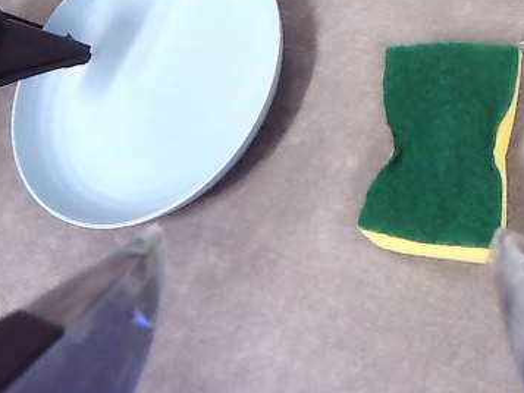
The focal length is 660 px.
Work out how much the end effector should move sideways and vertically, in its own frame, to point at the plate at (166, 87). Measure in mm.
left: 105 millimeters and down: 61 millimeters

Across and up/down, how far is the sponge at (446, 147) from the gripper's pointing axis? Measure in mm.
right: 54 millimeters and down: 50 millimeters

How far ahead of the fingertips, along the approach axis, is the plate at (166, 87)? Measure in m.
roughly 0.290 meters

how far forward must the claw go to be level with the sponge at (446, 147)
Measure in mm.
roughly 166 millimeters

